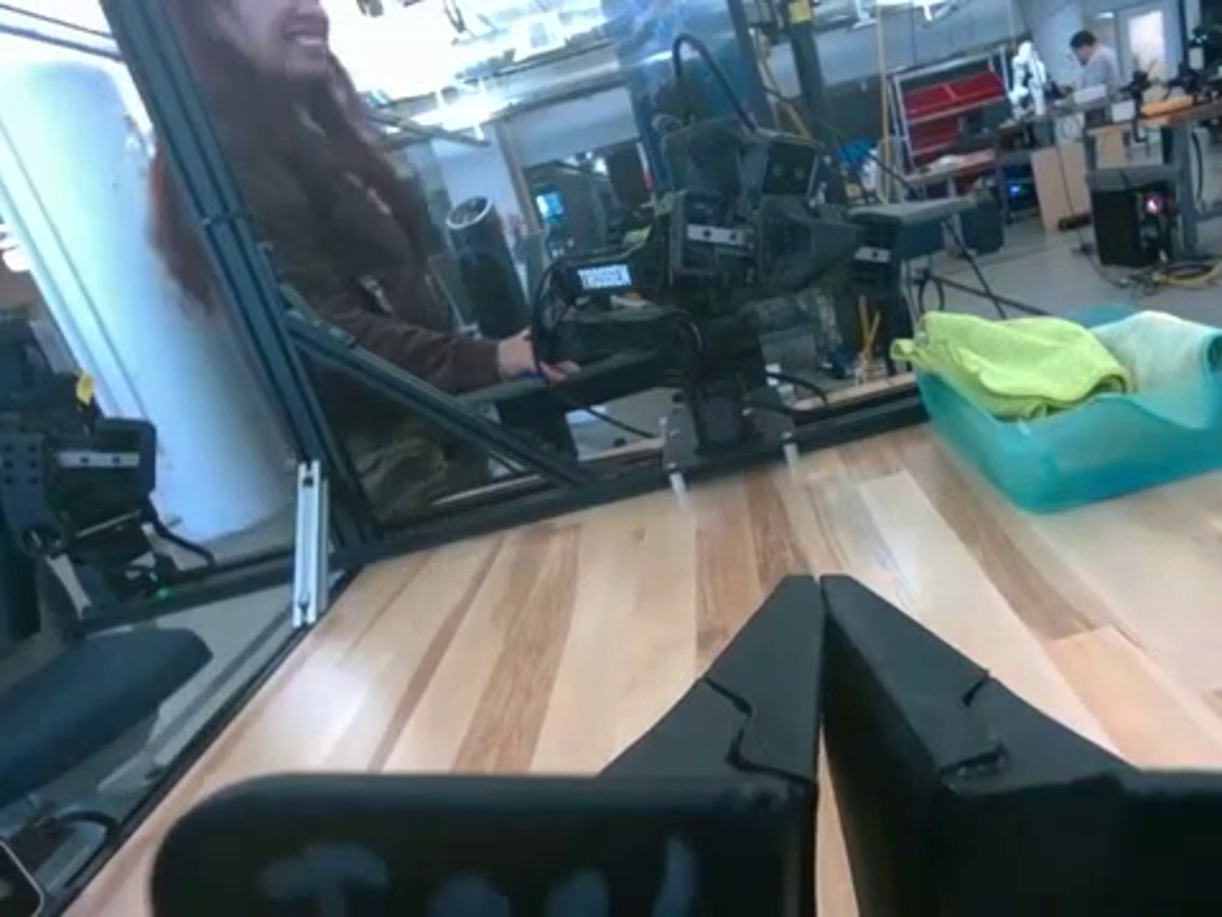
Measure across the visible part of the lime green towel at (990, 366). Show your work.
Real size ≈ 16.2 cm
Edge pixels: (911, 362), (1127, 373)
Size in the image = √((1127 − 911)² + (373 − 362)²) = 216 px
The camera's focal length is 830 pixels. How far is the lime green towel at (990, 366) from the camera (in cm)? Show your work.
Depth = focal length × real size ÷ size in the image = 830 × 16.2 ÷ 216 = 62.2 cm
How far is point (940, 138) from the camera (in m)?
4.625
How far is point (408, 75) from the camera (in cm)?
401.0
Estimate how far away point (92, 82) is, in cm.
340.6
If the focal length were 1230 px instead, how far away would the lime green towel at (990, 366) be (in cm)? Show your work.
Depth = focal length × real size ÷ size in the image = 1230 × 16.2 ÷ 216 = 92.2 cm
